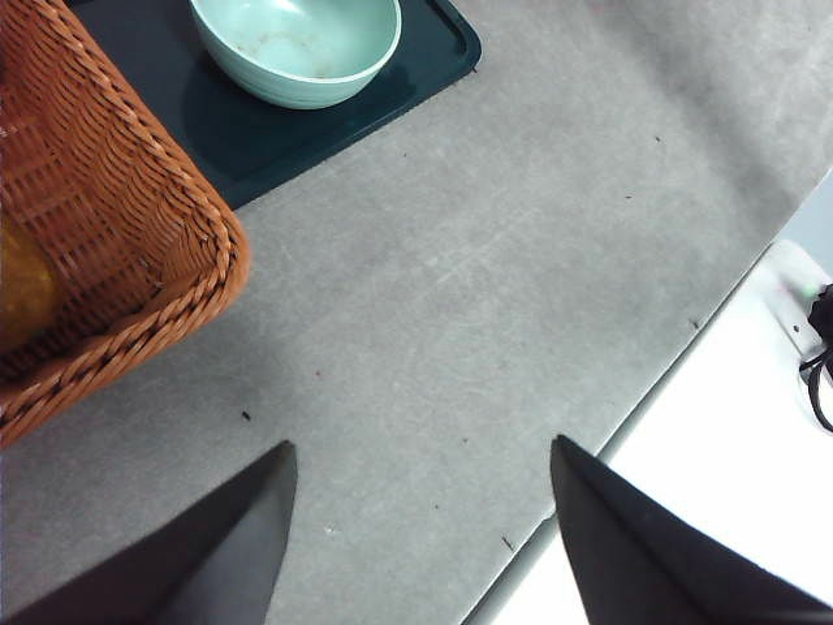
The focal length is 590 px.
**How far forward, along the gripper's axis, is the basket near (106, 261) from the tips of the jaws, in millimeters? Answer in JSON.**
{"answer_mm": 183}

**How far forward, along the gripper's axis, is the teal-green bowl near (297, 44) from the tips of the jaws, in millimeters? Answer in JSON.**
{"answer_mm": 325}

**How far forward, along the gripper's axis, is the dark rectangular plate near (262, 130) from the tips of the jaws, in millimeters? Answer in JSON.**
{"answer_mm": 273}

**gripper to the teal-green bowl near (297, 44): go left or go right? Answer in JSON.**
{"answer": "left"}

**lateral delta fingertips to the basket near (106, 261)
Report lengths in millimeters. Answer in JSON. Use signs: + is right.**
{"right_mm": -161}

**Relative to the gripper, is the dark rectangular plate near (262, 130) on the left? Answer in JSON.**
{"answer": true}

